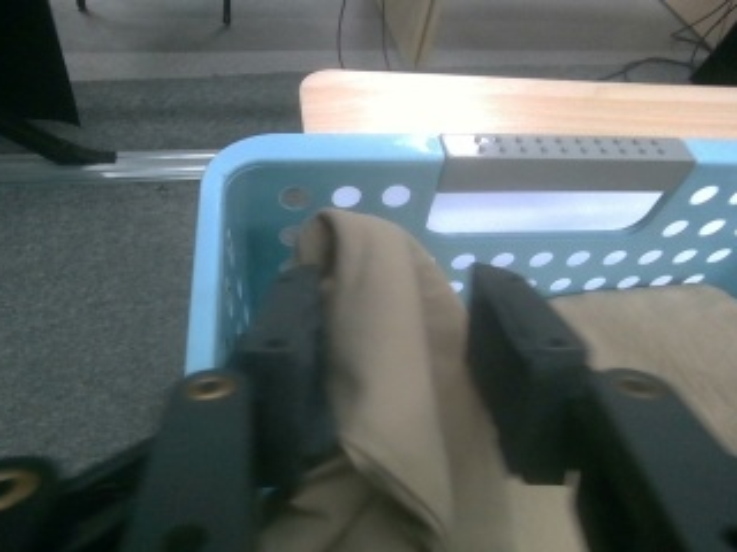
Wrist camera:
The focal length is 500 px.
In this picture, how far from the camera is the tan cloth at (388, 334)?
9.2 cm.
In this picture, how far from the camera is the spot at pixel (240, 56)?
134.5 cm.
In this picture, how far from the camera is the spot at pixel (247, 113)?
122.6 cm.
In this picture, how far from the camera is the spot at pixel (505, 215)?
16.6 cm.
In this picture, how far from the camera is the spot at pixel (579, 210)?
17.0 cm.
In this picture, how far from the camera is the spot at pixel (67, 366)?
84.3 cm.
